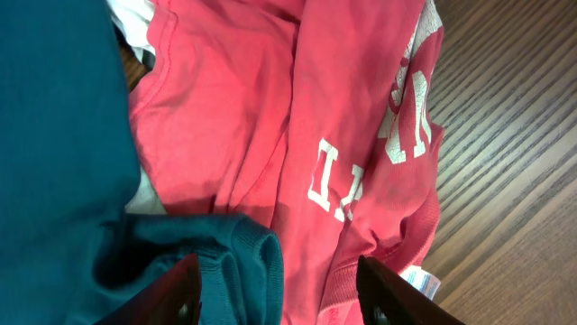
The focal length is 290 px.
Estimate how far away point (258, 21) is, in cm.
16.5
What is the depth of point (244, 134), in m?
0.18
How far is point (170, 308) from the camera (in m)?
0.07
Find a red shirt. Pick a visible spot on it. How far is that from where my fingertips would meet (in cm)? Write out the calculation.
Where the fingertips would meet: at (285, 269), depth ≈ 9.5 cm
Red shirt: at (287, 135), depth ≈ 17.5 cm
Forward = object depth - fingertip depth = 17.5 - 9.5 = 8.0 cm
Right of the fingertips ≈ 0.1 cm
Down from the fingertips ≈ -5.0 cm
Distance = √(forward² + right² + down²) = √(8.0² + 0.1² + (-5.0)²) = 9.4 cm
